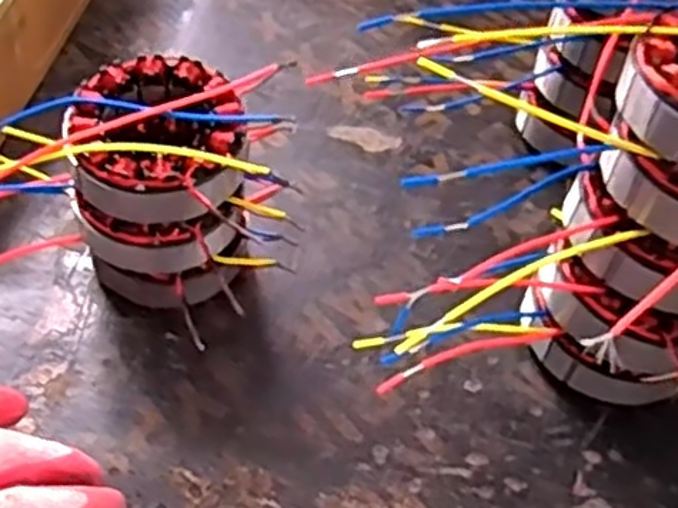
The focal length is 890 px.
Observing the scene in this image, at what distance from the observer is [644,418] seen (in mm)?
471

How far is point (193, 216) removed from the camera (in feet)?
1.37

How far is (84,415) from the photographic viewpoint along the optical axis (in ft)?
1.43

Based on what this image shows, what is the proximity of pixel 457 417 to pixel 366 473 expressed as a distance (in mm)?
57

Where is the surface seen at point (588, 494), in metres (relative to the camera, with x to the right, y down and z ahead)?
(0.115, 0.112, 0.443)

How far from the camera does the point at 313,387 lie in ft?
1.51

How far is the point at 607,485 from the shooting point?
1.465ft

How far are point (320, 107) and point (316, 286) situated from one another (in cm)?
15.3

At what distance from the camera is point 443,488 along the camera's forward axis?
43.6 centimetres

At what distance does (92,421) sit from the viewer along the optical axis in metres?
0.43

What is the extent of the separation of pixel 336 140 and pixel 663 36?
0.25m

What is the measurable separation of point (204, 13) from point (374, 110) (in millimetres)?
151

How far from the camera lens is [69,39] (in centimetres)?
60.6

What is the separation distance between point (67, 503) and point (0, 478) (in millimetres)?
28

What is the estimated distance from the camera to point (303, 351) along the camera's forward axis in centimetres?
47.4

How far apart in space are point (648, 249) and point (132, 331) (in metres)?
0.25

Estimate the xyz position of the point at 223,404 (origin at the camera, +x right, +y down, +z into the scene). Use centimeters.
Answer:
(-5.9, 7.5, 45.0)

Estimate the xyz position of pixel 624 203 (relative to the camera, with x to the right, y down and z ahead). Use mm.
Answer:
(117, -22, 391)
